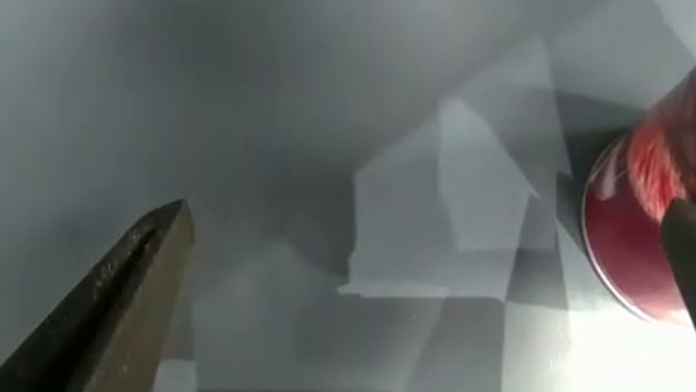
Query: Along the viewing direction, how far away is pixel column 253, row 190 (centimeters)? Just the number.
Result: 17.9
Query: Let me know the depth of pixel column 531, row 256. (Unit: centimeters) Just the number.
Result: 17.0
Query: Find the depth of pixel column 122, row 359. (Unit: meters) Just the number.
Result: 0.092
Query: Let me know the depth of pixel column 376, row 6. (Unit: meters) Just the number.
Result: 0.196
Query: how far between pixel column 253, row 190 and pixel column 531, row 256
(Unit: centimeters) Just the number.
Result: 8.3
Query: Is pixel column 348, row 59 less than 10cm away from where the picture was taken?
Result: no
